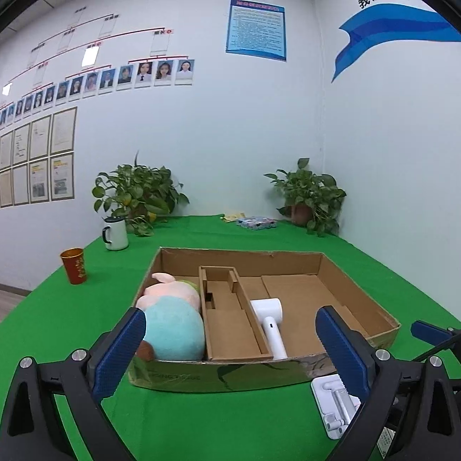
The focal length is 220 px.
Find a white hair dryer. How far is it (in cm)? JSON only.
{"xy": [270, 326], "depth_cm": 33.3}
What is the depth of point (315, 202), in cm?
104.7
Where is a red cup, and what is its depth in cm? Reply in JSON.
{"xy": [74, 266], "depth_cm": 45.6}
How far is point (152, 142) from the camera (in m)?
1.128
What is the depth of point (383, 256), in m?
0.743
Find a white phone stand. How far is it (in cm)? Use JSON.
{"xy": [335, 404], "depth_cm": 20.8}
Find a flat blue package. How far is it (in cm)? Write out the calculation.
Position in the image: (256, 222)
Edge pixels: (236, 223), (276, 223)
Span in pixels = 276 − 236 = 40 px
Physical span ≈ 21.2 cm
Depth = focal length × physical span ÷ span in pixels = 220 × 21.2 ÷ 40 = 116.6 cm
